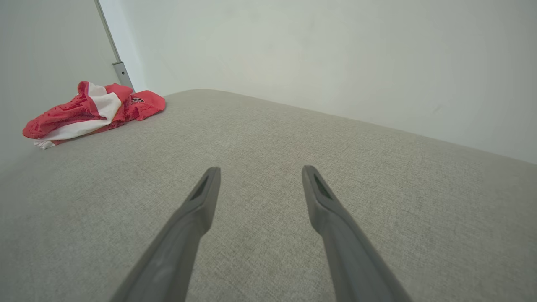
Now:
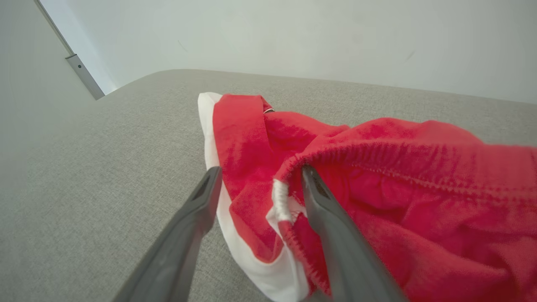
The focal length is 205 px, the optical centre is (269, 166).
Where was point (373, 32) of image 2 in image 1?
[401, 83]
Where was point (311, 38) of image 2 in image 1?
[342, 80]
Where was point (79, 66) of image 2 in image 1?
[123, 73]
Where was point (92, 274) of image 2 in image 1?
[115, 265]
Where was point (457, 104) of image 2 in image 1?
[483, 160]
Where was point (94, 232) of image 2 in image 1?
[122, 224]
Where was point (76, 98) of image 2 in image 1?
hidden
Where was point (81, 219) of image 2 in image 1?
[111, 210]
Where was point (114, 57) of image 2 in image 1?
[156, 69]
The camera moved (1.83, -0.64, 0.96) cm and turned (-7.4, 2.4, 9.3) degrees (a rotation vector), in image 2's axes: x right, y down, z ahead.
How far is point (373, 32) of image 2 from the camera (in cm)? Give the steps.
Same point in image 1: (401, 83)
Lens distortion: small
With the camera's turn undone = (401, 83) rotated by (7.4, -2.4, -9.3) degrees = (380, 32)
Disparity in x = 380 − 373 = 7 px, too small to triangulate
Depth ≈ 35.8 cm
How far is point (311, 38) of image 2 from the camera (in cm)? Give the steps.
Same point in image 1: (342, 80)
Lens distortion: small
With the camera's turn undone = (342, 80) rotated by (7.4, -2.4, -9.3) degrees = (319, 37)
Disparity in x = 319 − 311 = 8 px, too small to triangulate
Depth ≈ 41.2 cm
